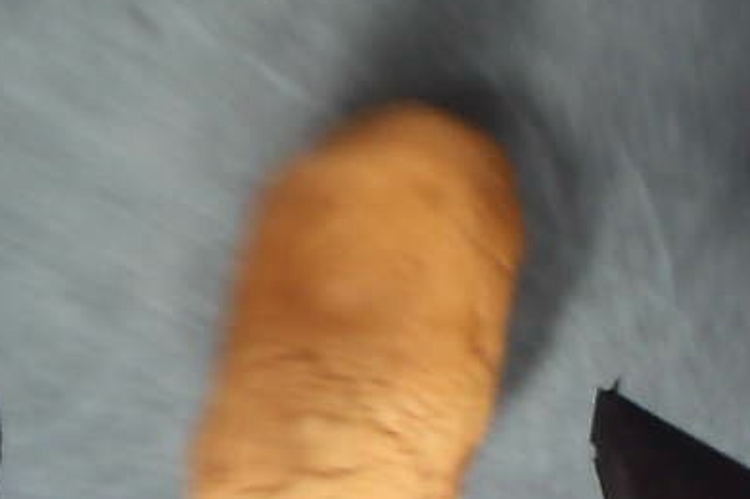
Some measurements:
[request] sideways offset the potato at column 353, row 392 vs gripper
[reply] Looks like 8 millimeters right.
[request] Ignoring left-right and up-down, how far ahead of the fingers along the approach axis is the potato at column 353, row 392?
[reply] Approx. 11 millimeters.
